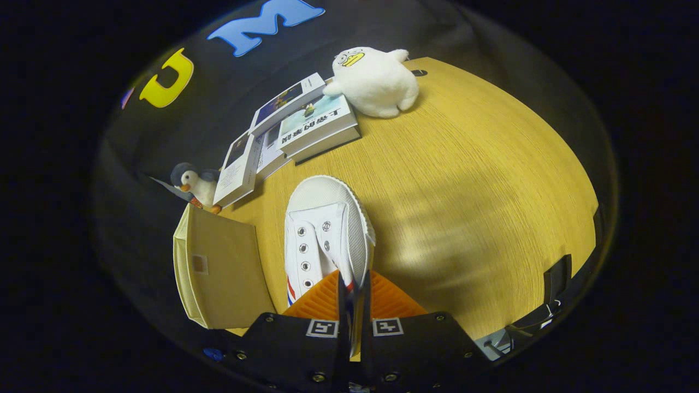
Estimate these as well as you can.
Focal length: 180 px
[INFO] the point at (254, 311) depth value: 0.226 m
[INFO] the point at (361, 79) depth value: 0.247 m
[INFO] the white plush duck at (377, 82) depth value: 0.243 m
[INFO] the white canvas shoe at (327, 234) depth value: 0.143 m
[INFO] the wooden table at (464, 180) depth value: 0.225 m
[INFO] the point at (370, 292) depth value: 0.103 m
